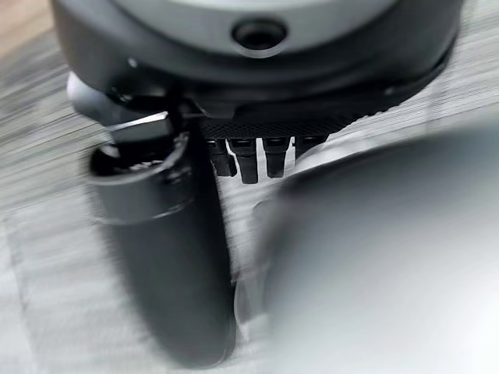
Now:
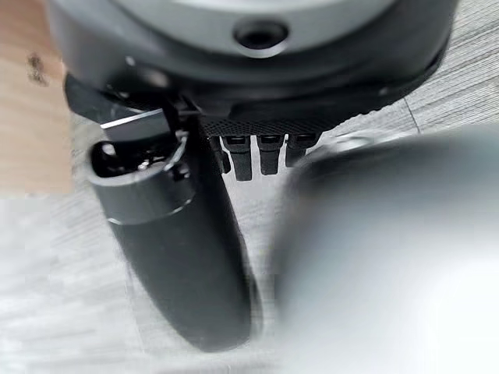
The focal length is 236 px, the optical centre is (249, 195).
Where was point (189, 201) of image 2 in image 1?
moved
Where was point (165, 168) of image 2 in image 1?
moved
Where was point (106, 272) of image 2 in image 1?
[14, 295]
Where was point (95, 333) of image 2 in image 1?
[4, 356]
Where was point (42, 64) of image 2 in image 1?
out of view
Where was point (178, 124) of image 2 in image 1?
on the gripper
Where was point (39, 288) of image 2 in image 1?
out of view
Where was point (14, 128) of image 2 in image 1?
out of view
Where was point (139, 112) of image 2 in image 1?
moved
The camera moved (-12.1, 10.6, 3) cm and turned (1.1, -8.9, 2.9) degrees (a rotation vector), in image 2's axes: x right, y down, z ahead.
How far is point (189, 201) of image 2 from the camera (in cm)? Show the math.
In image 1: it moved, so can't triangulate
Estimated depth: about 6.1 cm
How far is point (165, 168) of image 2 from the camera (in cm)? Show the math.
In image 1: it moved, so can't triangulate
Estimated depth: about 5.5 cm
